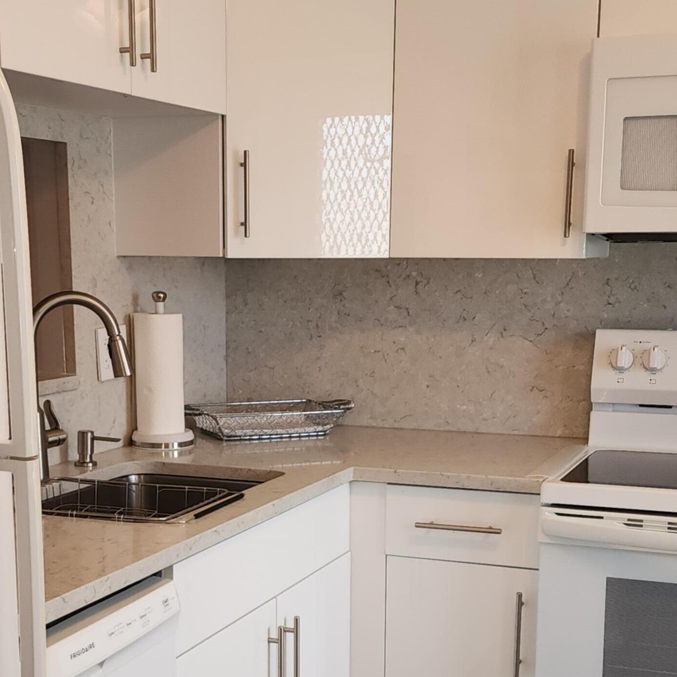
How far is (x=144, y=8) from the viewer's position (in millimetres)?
2304

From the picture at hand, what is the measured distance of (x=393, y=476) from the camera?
254 cm

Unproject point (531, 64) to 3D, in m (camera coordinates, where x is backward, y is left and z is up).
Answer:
(-2.69, -0.40, 0.57)

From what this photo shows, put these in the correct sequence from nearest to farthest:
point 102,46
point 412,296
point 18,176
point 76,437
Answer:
point 18,176
point 102,46
point 76,437
point 412,296

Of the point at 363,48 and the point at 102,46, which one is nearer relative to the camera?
the point at 102,46

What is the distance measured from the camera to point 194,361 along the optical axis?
317 centimetres

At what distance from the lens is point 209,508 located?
2.11 metres

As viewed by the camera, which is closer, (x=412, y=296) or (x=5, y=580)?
(x=5, y=580)

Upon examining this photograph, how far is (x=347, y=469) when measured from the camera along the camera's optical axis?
2.54 metres

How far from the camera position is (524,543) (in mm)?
2462

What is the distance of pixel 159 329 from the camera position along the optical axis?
2.73 meters

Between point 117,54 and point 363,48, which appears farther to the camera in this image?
point 363,48

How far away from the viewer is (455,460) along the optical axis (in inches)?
104

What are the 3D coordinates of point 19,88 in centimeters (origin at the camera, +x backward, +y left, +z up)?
(-224, 57, 44)

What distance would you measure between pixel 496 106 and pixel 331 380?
2.83ft

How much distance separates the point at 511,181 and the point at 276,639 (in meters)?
1.13

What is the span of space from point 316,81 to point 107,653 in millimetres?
1549

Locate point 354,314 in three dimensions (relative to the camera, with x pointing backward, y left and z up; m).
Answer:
(-3.20, -0.04, 0.06)

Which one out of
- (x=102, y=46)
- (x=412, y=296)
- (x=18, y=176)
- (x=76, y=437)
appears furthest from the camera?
(x=412, y=296)

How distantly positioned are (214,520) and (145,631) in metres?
0.32

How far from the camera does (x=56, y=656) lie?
4.79ft

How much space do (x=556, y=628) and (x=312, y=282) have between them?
1.22 metres

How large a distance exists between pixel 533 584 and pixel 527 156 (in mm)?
915
